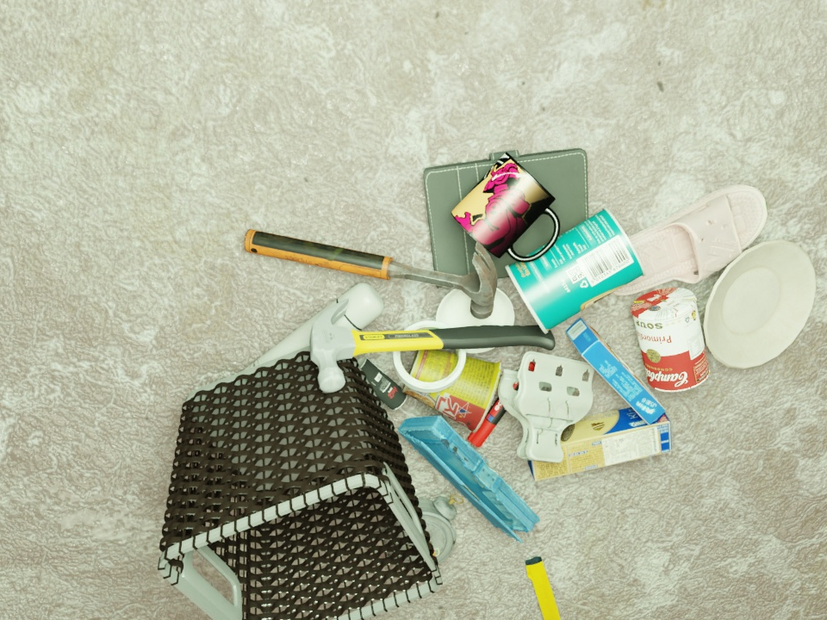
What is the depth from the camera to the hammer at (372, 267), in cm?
96.3
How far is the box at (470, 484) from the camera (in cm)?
111.2
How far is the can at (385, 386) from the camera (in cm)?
107.3
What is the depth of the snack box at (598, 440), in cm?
113.9
